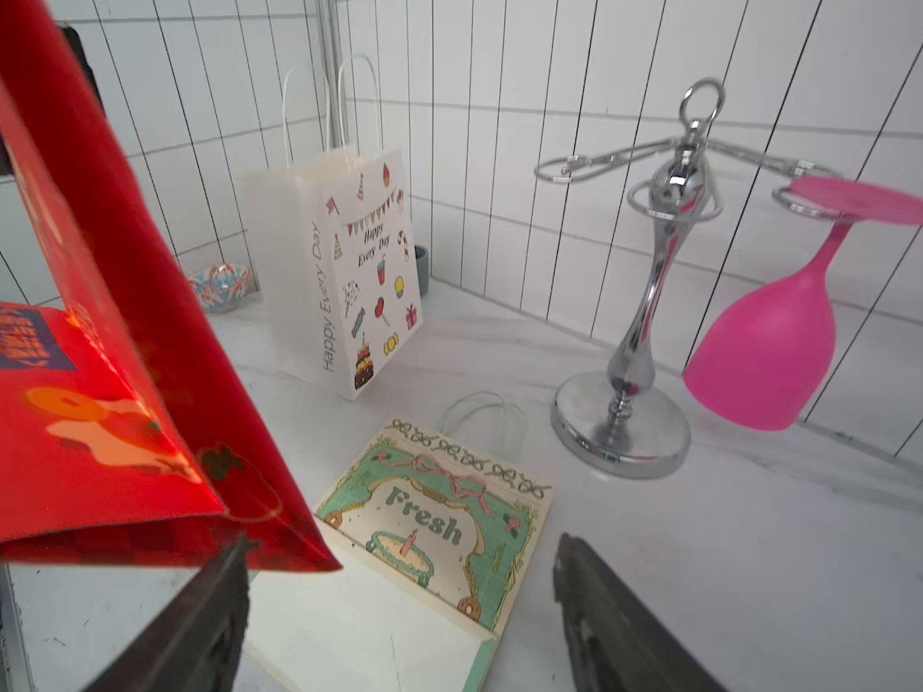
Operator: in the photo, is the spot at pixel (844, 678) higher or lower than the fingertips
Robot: lower
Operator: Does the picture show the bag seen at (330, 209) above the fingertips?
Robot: yes
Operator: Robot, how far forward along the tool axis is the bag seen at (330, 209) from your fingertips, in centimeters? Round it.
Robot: 39cm
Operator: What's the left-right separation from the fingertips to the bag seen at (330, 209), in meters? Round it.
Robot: left: 0.08m
